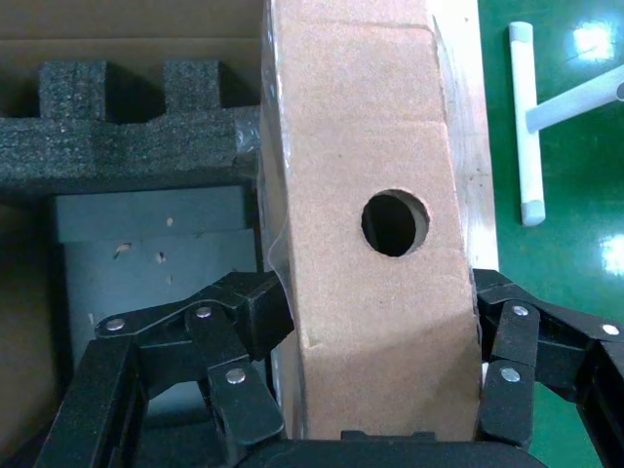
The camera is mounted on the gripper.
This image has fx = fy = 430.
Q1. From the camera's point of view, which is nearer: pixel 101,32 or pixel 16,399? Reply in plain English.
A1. Pixel 101,32 is nearer.

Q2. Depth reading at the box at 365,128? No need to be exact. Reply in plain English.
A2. Somewhere near 119 mm.

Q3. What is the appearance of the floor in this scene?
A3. The floor is green and glossy, with bright reflections of light.

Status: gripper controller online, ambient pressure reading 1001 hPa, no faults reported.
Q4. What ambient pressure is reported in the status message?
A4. 1001 hPa

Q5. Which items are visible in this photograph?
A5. The photograph shows a cardboard box with a round hole, black gripper fingers, a larger open cardboard container with dark foam inside, and a white tubular object.

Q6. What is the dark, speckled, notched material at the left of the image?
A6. Foam packing material

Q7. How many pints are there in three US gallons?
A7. There are 24 US pints in three US gallons.

